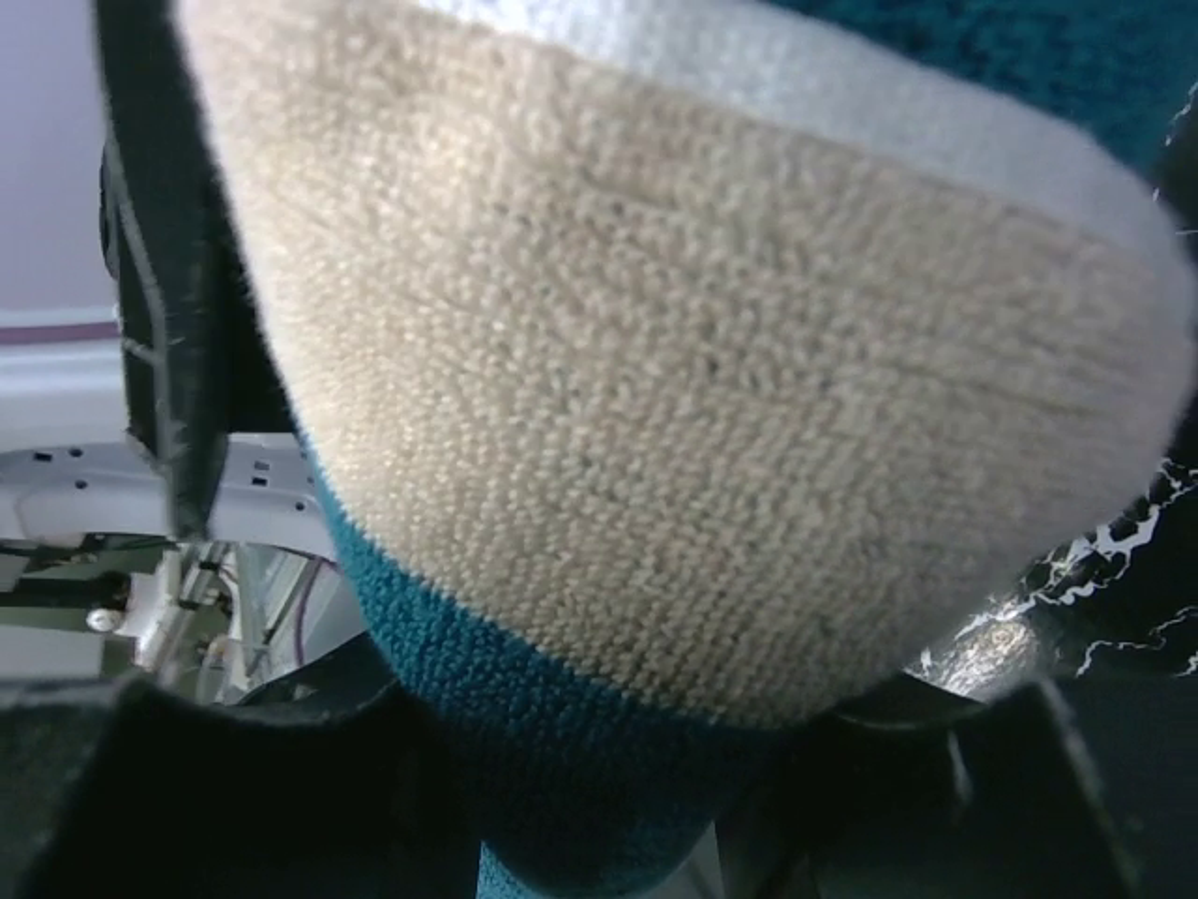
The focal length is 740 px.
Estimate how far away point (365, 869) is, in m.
0.07
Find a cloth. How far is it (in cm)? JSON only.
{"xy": [714, 336], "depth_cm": 5.1}
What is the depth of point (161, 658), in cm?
131.0
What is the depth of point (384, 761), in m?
0.06
